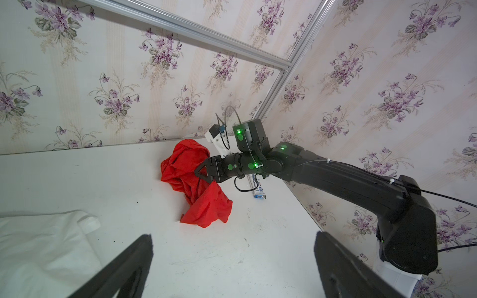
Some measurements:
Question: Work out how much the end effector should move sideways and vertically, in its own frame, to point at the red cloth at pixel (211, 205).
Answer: 0.062 m left and 0.252 m down

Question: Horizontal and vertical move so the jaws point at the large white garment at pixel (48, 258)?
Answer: 0.313 m left and 0.196 m down

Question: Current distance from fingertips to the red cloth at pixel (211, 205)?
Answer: roughly 0.383 m

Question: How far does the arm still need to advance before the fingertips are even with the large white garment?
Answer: roughly 0.116 m

